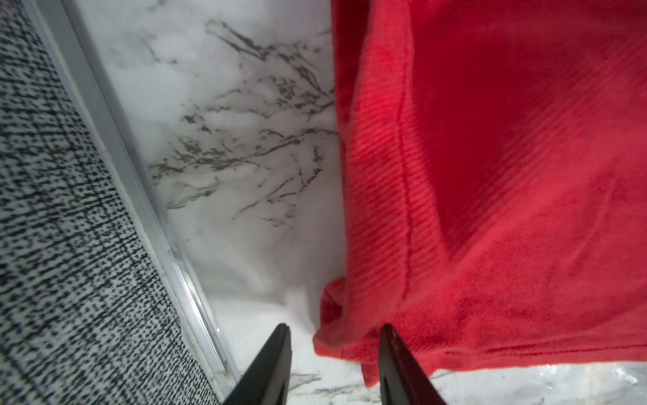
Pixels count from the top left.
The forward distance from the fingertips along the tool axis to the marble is 3 cm.
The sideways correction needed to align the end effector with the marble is 4 cm to the left.
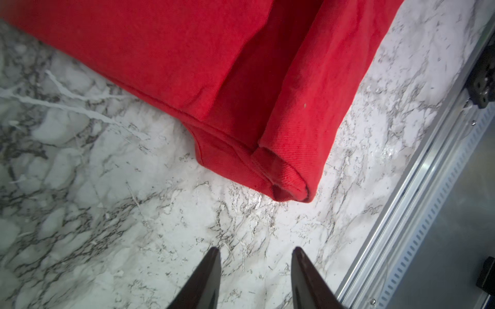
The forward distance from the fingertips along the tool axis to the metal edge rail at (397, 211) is 15 cm.
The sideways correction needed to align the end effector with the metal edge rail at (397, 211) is 24 cm to the right.
